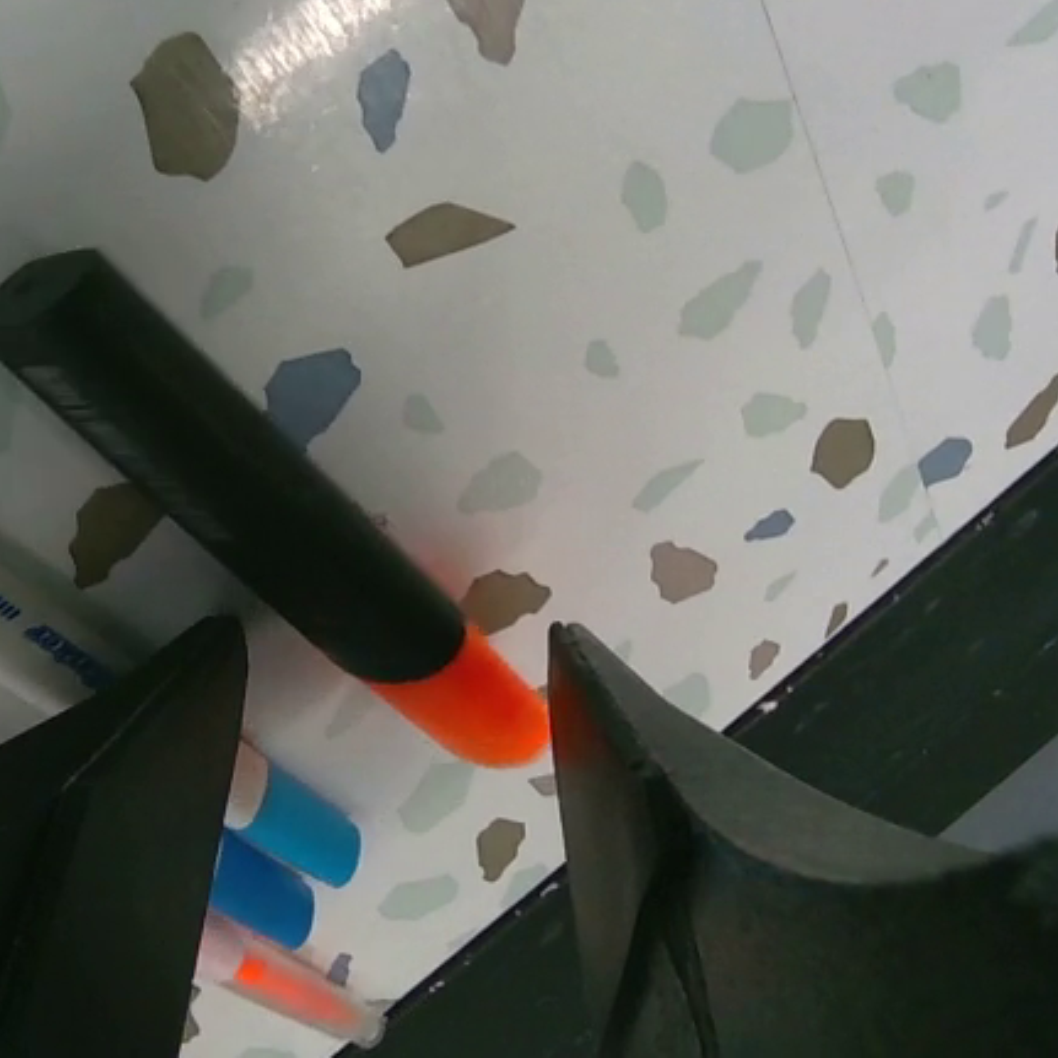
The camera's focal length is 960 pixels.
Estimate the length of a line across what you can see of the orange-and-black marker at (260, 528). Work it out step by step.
Physical size ≈ 1.7 cm
Endpoints: (226, 564), (318, 469)
Size in pixels = sqrt((318 - 226)^2 + (564 - 469)^2) = 132 px
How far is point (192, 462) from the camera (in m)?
0.115
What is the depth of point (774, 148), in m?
0.148
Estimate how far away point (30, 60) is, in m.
0.102
